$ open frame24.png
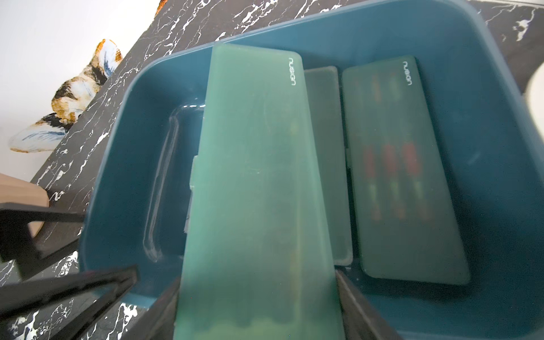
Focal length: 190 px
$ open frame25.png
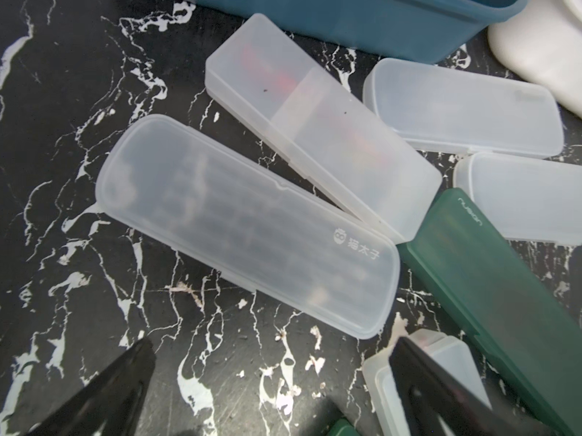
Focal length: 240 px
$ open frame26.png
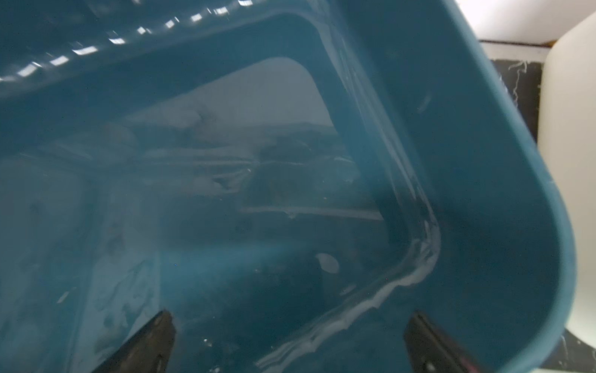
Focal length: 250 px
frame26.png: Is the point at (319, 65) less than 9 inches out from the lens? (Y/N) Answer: Y
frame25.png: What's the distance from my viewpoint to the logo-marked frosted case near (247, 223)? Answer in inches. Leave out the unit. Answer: 7
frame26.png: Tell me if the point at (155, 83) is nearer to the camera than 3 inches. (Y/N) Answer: N
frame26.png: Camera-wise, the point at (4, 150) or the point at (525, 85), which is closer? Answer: point at (4, 150)
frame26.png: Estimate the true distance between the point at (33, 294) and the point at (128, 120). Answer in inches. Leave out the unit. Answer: 4
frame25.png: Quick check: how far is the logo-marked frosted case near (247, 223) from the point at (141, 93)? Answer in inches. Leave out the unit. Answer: 5
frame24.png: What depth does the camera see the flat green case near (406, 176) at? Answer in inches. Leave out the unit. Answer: 6
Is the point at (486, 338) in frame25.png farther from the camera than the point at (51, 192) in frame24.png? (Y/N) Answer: N
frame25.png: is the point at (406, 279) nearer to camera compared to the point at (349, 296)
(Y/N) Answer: N
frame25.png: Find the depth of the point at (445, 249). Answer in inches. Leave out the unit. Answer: 8
